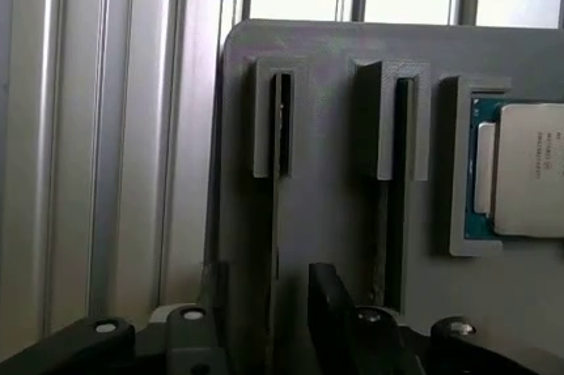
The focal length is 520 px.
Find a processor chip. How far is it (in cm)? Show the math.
Location: (552, 187)
Opposite edges: (550, 236), (557, 103)
Apparent size = √((557 - 550)² + (236 - 103)²) = 133 px
Actual size ≈ 4.2 cm
Distance from the camera = focal length × actual size / apparent size = 520 × 4.2 / 133 = 16.4 cm
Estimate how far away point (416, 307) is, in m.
0.18
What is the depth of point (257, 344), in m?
0.18
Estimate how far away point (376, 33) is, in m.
0.17
